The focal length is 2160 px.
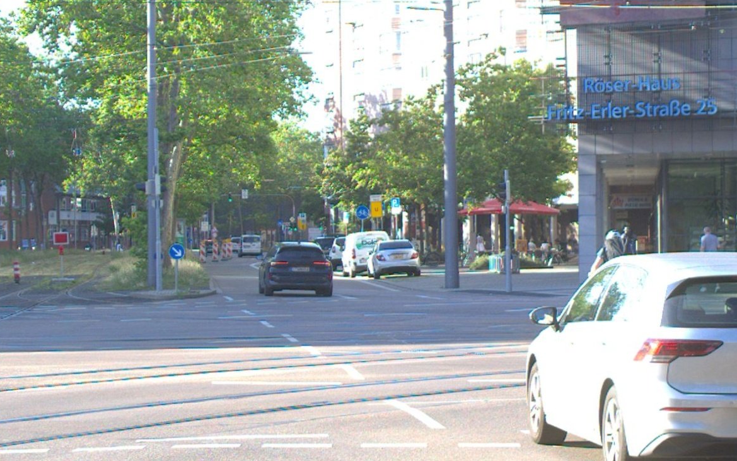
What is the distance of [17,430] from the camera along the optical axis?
18069mm

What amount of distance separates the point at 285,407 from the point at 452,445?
4.03 metres

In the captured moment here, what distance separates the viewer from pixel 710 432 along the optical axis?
12.4 meters

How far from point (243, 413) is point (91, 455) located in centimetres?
385

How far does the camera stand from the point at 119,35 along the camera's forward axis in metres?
66.7

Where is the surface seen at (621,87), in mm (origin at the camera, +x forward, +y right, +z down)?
(63168, 7386, -4131)

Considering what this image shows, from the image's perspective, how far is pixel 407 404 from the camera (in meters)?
20.3

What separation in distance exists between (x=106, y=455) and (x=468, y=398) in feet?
20.0

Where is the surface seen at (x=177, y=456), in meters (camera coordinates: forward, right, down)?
(15.42, -1.36, 1.60)

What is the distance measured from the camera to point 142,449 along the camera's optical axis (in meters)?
16.0

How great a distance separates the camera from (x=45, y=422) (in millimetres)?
18789

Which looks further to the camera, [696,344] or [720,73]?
[720,73]

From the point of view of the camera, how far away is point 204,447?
16.0m

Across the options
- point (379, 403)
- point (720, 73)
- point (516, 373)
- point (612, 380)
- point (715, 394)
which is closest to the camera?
point (715, 394)

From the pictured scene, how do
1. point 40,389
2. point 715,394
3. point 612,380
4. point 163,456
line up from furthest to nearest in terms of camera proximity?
point 40,389, point 163,456, point 612,380, point 715,394

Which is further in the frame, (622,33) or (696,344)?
(622,33)

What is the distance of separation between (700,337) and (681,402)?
41 centimetres

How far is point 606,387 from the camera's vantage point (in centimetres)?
1405

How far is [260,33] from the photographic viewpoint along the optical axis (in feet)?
252

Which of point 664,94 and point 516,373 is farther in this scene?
point 664,94

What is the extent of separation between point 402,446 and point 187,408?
14.6 ft

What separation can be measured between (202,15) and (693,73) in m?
15.5

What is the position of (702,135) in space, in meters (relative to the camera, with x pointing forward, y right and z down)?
(63.63, 9.82, -2.77)
